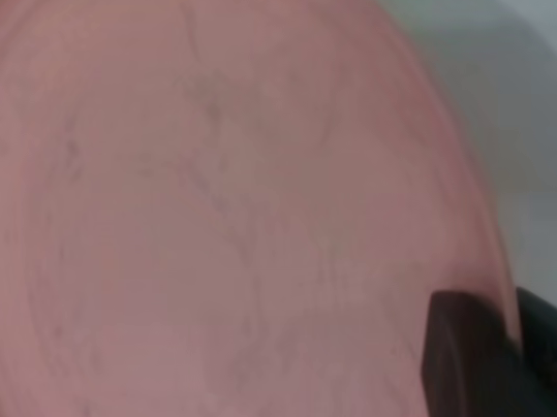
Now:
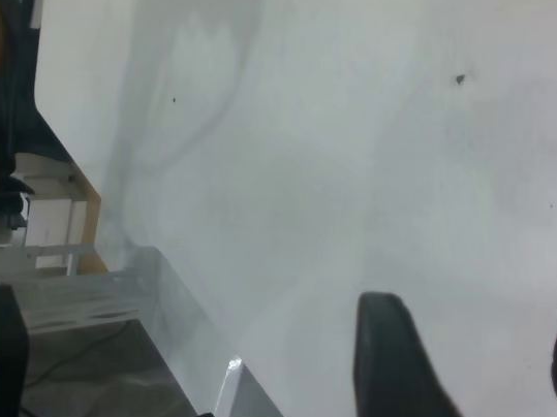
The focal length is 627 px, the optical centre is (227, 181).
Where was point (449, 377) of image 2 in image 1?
out of view
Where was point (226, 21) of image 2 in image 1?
out of view
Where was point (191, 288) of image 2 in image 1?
out of view
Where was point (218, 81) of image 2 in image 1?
out of view
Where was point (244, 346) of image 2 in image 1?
out of view
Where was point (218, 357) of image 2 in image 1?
out of view
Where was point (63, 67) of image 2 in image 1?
out of view
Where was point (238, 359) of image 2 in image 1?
out of view
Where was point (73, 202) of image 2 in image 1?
out of view
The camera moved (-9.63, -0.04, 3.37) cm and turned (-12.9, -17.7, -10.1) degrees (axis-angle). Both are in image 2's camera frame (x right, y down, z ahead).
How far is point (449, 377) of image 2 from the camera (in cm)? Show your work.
Match in image 1: out of view, so can't triangulate
Depth ≈ 29.8 cm
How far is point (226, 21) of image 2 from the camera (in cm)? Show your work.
Match in image 1: out of view, so can't triangulate
Depth ≈ 46.0 cm
